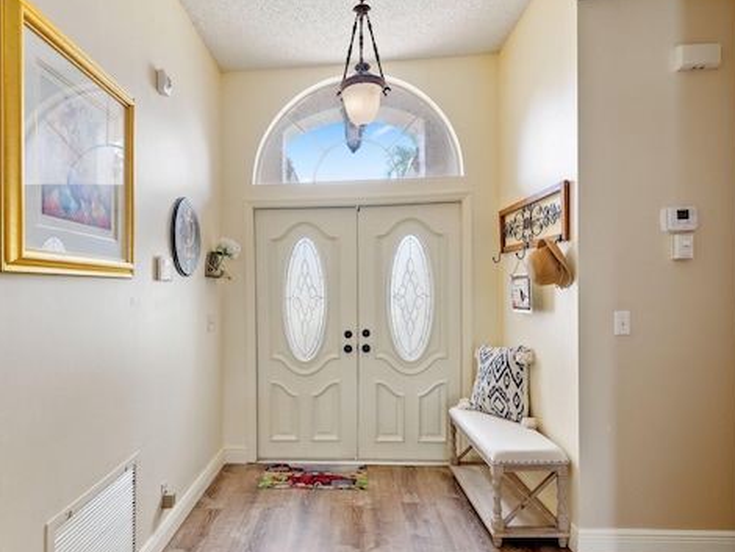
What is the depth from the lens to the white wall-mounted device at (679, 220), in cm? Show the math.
Edge pixels: (660, 219), (697, 219)
True size across the line of sight ~ 17.2 cm
Apparent size = 697 - 660 = 37 px
Focal length ~ 470 px
Depth = focal length * true size / apparent size = 470 * 17.2 / 37 = 218.5 cm
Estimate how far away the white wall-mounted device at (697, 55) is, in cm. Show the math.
Edge pixels: (673, 58), (721, 55)
True size across the line of sight ~ 21.9 cm
Apparent size = sqrt((721 - 673)**2 + (58 - 55)**2) = 48 px
Depth = focal length * true size / apparent size = 470 * 21.9 / 48 = 214.4 cm
